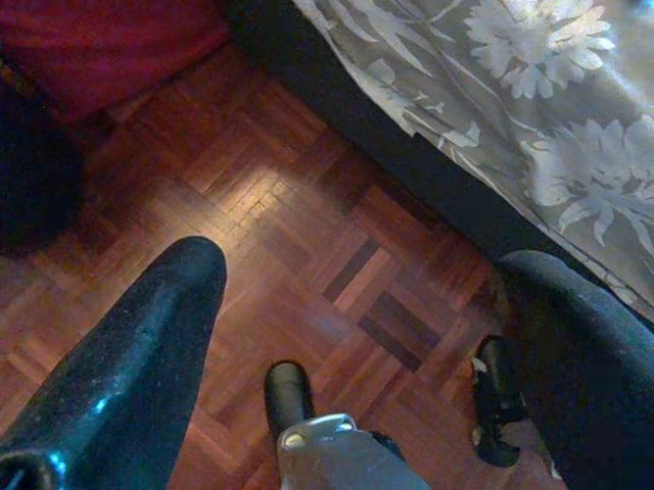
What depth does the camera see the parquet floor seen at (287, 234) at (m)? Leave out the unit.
0.677
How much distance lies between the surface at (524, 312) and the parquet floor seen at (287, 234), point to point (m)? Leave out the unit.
0.599
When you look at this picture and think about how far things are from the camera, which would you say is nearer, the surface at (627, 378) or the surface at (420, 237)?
surface at (627, 378)
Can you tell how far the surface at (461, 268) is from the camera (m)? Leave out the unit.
0.689
